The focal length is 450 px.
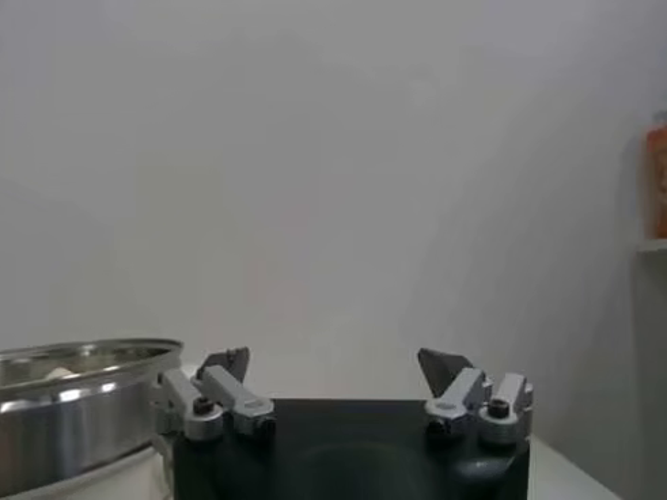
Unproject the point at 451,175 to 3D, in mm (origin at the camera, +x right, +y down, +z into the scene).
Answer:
(198, -124, 769)

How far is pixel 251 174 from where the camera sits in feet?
2.430

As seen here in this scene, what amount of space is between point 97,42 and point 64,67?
0.222 feet

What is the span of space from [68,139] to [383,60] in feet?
1.782

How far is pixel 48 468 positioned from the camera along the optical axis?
0.303 meters

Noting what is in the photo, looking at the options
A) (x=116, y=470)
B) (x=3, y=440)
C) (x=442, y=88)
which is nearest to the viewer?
(x=3, y=440)

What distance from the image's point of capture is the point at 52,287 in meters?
0.695

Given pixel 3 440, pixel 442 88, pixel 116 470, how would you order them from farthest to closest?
pixel 442 88 > pixel 116 470 > pixel 3 440

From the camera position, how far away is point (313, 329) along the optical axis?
0.727 m

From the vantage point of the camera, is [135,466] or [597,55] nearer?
[135,466]

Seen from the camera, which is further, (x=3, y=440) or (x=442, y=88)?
(x=442, y=88)

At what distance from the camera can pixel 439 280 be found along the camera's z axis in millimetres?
753

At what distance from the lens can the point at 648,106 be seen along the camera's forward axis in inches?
31.76

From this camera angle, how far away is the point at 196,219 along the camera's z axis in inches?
28.56

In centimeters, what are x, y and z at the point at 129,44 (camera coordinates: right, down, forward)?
(-34.2, -34.4, 74.0)

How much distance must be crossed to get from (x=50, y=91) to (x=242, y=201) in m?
0.369

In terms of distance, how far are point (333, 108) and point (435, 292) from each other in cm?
35.3

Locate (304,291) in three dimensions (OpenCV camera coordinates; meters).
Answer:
(-0.047, 0.067, 0.730)

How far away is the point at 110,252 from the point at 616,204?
2.791 feet

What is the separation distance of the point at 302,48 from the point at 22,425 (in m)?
0.679

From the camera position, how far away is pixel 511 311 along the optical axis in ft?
2.488

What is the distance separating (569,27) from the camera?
808 millimetres
